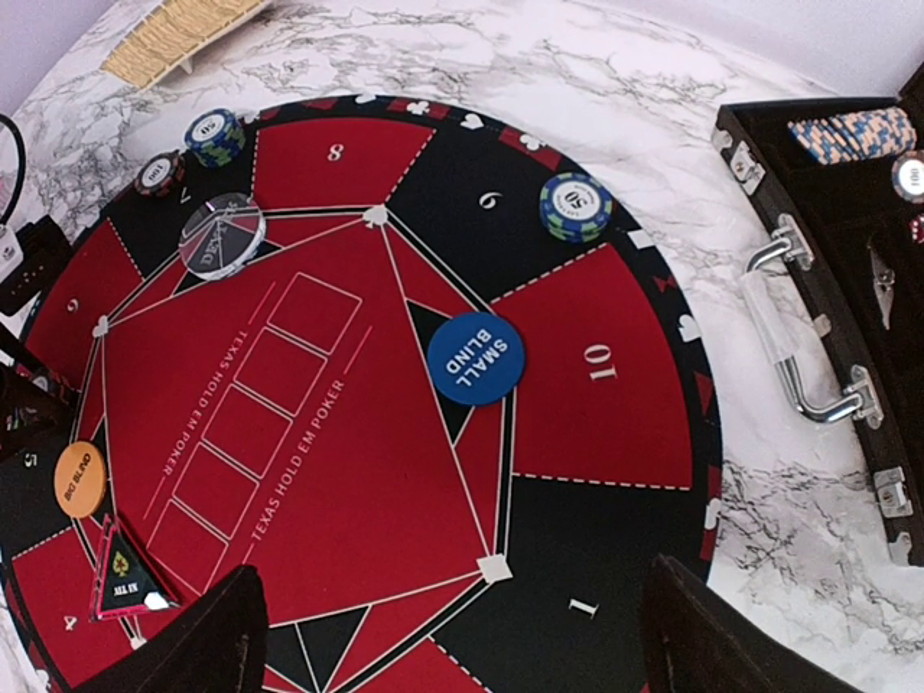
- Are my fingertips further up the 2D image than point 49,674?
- Yes.
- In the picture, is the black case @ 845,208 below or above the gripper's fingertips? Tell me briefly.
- The black case @ 845,208 appears above the gripper's fingertips in the picture.
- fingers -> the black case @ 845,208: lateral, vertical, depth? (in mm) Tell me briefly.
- 252 millimetres right, 59 millimetres up and 191 millimetres forward.
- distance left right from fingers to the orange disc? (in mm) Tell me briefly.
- Around 229 millimetres left.
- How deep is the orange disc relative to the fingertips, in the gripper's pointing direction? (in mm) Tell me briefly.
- Approximately 125 millimetres.
